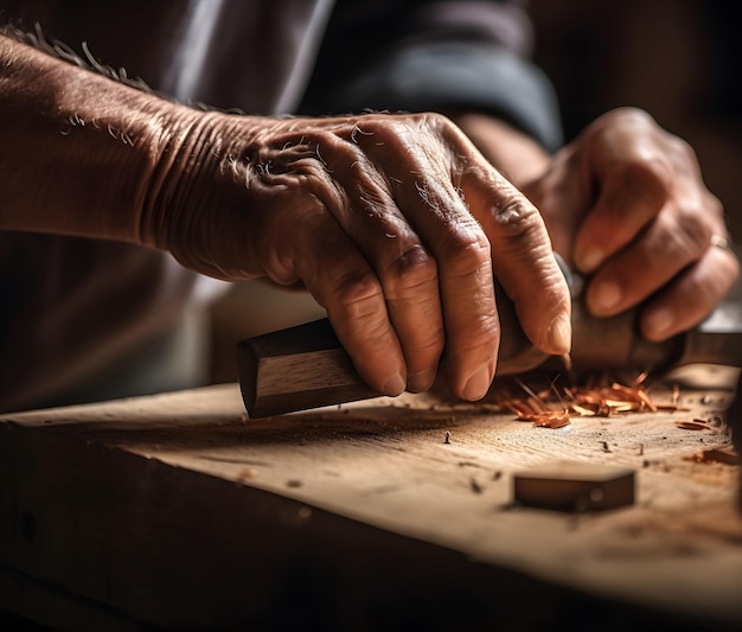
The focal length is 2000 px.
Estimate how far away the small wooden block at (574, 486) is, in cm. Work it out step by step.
Edge pixels: (513, 486), (635, 486)
Physical size ≈ 3.4 cm
Apparent size = 635 - 513 = 122 px
Distance = focal length × physical size / apparent size = 2000 × 3.4 / 122 = 55.7 cm
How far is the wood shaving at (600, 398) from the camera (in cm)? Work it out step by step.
Edge pixels: (490, 403), (678, 400)
Physical size ≈ 6.6 cm
Apparent size = √((678 - 490)² + (403 - 400)²) = 188 px
Distance = focal length × physical size / apparent size = 2000 × 6.6 / 188 = 70.2 cm
